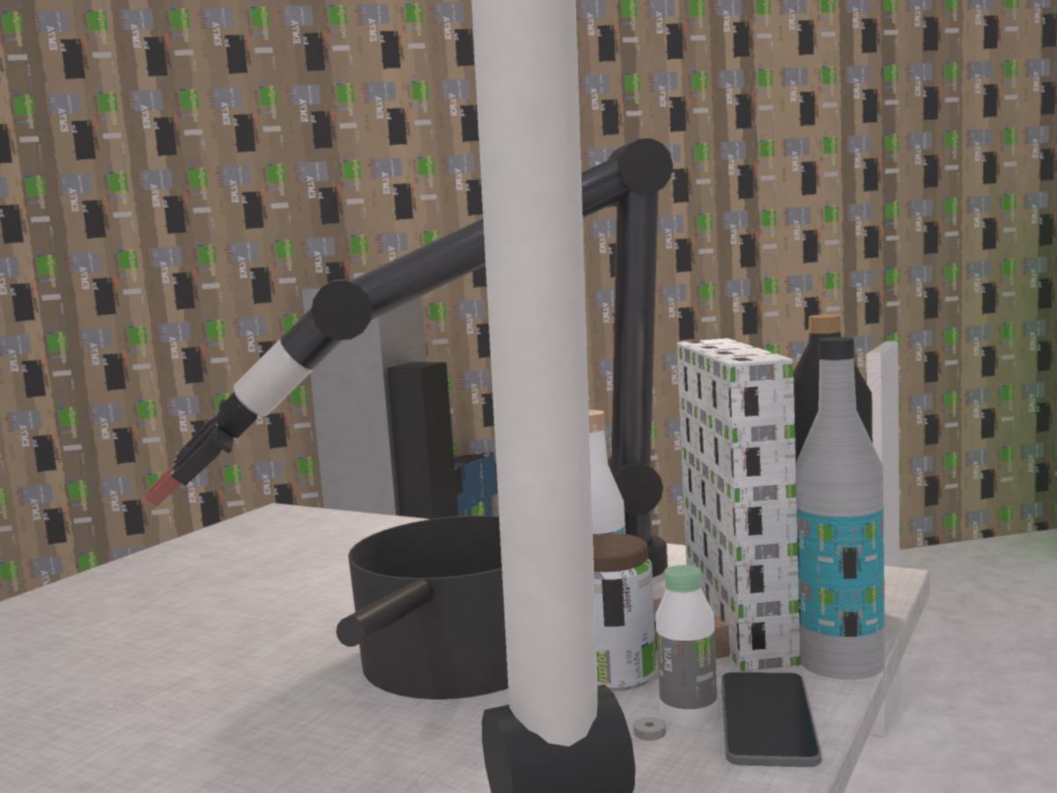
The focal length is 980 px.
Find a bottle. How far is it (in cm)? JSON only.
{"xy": [686, 650], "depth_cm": 79.8}
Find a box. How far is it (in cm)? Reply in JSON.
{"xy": [742, 494], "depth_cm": 87.6}
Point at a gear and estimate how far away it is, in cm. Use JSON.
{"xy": [649, 729], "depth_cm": 79.3}
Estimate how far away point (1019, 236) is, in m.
3.621
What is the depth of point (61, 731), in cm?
87.3
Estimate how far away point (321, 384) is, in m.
3.009
